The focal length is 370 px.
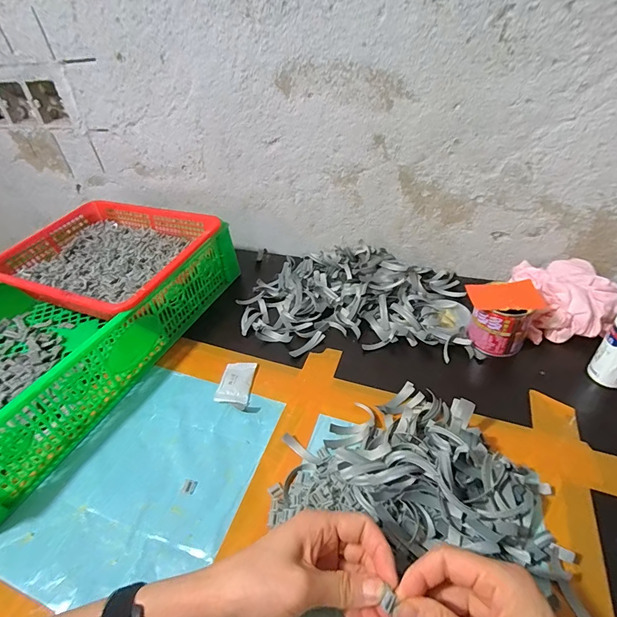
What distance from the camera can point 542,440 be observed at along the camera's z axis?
1.250ft

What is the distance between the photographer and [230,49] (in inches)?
20.31

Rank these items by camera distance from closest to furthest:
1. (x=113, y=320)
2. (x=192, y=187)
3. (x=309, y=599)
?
1. (x=309, y=599)
2. (x=113, y=320)
3. (x=192, y=187)

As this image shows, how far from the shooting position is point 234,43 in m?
0.51

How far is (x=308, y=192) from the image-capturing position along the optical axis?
0.61 m

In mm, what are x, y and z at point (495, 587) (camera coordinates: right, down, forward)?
(114, 170, 229)

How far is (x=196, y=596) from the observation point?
0.809ft

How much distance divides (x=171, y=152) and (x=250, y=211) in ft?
0.56

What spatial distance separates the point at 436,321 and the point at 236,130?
1.384 ft

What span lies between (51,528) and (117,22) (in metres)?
0.65

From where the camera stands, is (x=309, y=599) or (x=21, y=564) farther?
(x=21, y=564)

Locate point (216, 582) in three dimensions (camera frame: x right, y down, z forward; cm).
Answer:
(-6.1, 18.3, 25.0)

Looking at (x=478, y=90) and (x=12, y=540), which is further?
(x=478, y=90)

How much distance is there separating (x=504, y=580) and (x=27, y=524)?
41.5 centimetres

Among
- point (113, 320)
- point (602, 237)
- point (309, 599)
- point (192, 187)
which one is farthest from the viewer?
point (192, 187)

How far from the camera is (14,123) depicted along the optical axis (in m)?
0.76

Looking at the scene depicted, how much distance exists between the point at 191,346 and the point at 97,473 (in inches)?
7.61

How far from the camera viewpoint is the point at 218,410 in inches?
17.43

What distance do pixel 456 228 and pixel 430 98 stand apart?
18.4cm

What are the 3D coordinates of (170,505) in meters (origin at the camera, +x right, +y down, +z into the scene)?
(-0.133, 0.190, 0.362)

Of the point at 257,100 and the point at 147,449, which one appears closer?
the point at 147,449

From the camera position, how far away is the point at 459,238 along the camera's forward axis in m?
0.57

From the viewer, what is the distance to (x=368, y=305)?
0.54 metres
